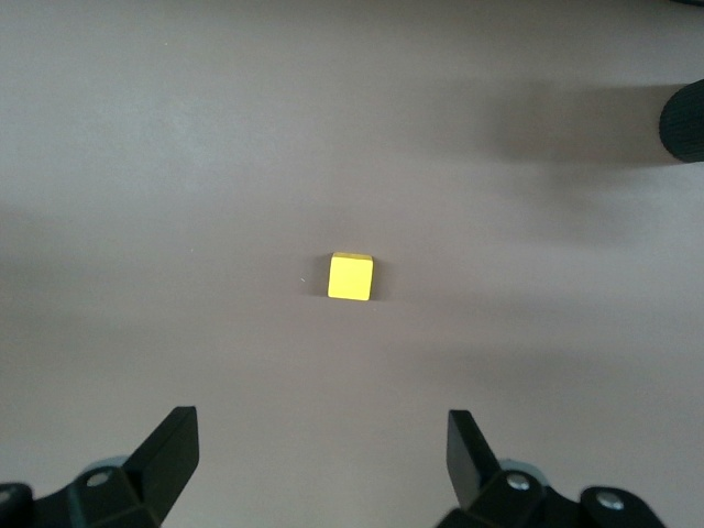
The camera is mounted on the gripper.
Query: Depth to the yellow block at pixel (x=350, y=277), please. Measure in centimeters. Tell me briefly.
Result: The range from the camera to the yellow block at pixel (x=350, y=277) is 50.4 cm.
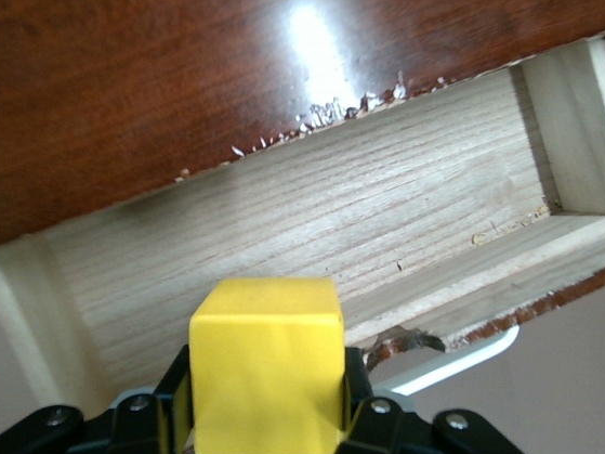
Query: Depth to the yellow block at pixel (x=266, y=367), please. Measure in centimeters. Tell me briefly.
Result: The range from the camera to the yellow block at pixel (x=266, y=367) is 13.4 cm.
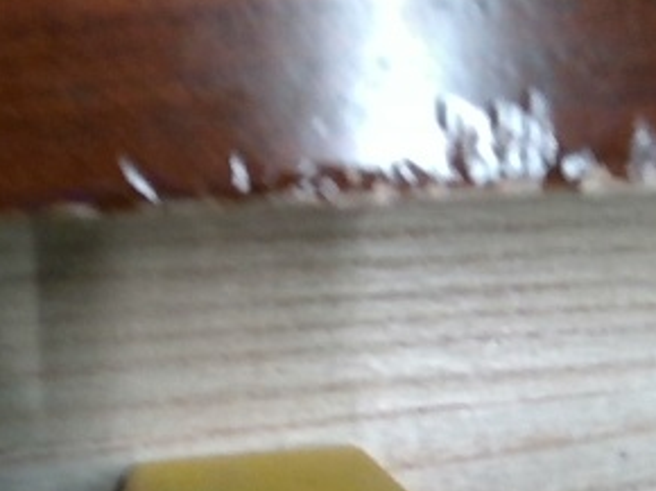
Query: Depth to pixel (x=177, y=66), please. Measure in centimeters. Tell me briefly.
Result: The range from the camera to pixel (x=177, y=66) is 9.2 cm.
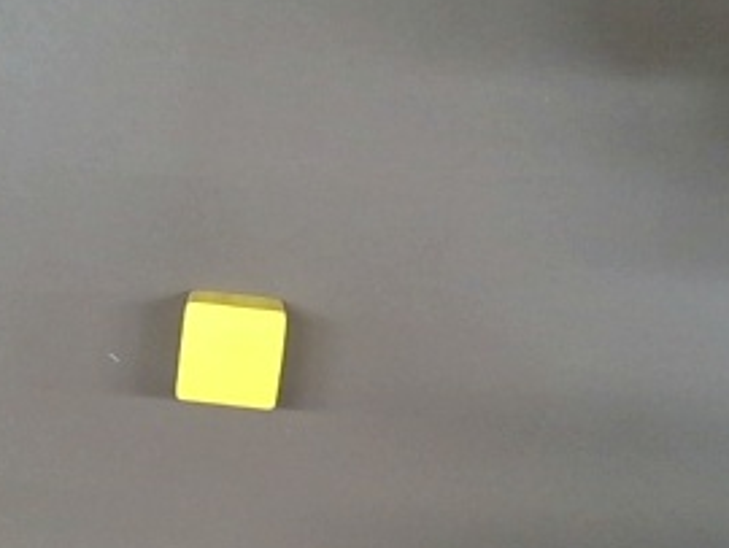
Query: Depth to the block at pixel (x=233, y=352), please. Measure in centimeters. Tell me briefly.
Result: The range from the camera to the block at pixel (x=233, y=352) is 50.2 cm.
